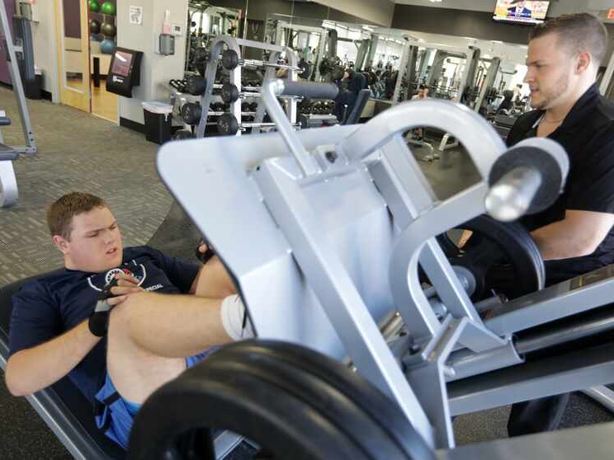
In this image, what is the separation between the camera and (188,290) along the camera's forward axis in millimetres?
1614

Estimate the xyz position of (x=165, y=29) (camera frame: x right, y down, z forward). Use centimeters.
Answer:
(-174, -247, 534)

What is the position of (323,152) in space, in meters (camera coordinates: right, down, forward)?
(0.03, -0.13, 0.74)

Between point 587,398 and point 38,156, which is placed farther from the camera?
point 38,156

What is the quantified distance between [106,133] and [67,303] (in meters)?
5.08

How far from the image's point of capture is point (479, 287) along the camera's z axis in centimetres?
114

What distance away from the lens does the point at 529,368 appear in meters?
0.94

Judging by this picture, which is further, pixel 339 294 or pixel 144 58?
pixel 144 58

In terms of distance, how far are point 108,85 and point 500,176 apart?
635 centimetres

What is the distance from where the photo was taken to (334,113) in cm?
616

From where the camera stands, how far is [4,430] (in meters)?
1.49

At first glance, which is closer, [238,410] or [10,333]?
[238,410]

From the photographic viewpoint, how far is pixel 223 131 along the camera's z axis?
11.9ft

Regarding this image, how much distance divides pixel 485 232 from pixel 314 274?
1.77 ft

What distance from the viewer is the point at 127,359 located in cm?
103

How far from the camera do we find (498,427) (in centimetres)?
183

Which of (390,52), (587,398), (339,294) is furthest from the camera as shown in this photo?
(390,52)

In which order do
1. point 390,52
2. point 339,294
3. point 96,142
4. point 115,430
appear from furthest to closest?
point 390,52
point 96,142
point 115,430
point 339,294

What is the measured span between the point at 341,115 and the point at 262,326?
594 centimetres

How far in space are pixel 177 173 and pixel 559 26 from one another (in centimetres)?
142

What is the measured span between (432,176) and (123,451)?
5.28 metres

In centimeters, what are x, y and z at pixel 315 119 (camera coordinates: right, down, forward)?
(8, -107, 418)

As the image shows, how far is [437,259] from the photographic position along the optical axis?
0.89 metres
